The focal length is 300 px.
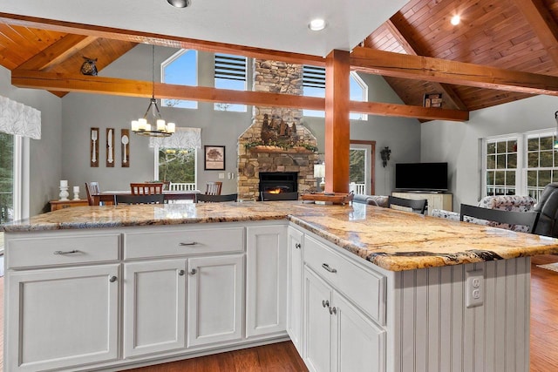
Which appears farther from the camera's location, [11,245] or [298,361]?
[298,361]

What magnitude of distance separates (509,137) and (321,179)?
416 centimetres

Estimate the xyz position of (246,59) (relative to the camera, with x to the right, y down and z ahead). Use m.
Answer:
(-0.79, -3.06, 7.34)

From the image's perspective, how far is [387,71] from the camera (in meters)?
3.48

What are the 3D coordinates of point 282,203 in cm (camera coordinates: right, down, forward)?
(3, 15, 269)

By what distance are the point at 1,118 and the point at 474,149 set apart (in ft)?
29.3

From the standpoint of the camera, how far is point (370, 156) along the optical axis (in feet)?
27.9

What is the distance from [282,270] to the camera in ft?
6.31

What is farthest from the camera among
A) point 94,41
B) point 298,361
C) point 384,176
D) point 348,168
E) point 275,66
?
point 384,176

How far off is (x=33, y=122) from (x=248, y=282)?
5082mm

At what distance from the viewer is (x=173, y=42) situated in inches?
104

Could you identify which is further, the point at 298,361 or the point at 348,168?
the point at 348,168

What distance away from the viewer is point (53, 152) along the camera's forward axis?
233 inches

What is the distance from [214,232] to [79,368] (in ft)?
3.19

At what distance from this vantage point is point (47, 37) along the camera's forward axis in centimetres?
442

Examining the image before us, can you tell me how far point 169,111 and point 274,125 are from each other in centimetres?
242

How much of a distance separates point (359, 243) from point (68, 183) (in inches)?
278

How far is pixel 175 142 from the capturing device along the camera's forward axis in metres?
6.87

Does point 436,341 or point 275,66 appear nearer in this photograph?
point 436,341

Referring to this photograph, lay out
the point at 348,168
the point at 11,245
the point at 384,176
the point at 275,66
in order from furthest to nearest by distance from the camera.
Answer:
the point at 384,176 > the point at 275,66 > the point at 348,168 > the point at 11,245

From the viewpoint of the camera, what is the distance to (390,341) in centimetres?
93

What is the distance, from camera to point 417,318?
0.94 m

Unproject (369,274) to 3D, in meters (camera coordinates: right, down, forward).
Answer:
(0.31, 0.30, 1.03)
